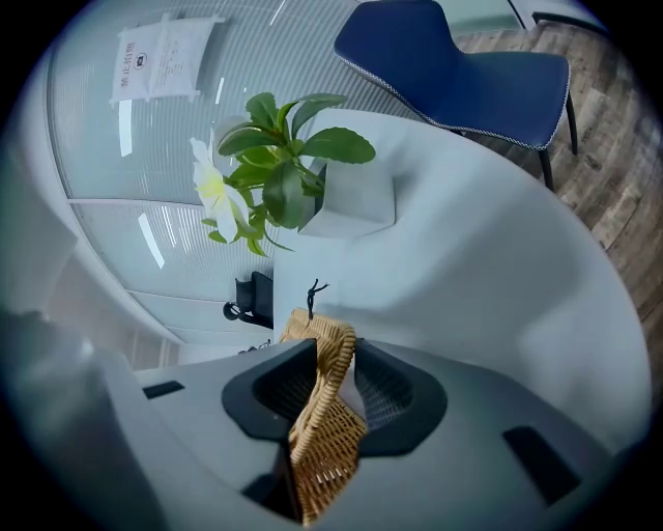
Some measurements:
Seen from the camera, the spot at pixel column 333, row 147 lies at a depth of 68 mm.
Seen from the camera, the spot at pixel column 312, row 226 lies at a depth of 119 mm.
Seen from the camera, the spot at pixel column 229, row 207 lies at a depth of 68 mm.
